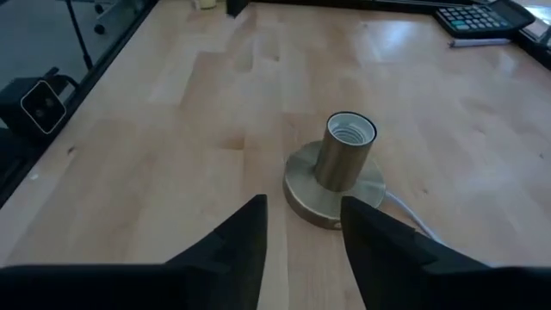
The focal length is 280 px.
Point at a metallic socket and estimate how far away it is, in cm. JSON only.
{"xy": [350, 130], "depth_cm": 22.5}
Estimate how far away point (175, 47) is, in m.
0.445
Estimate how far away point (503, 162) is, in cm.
32.3
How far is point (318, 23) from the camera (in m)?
0.545
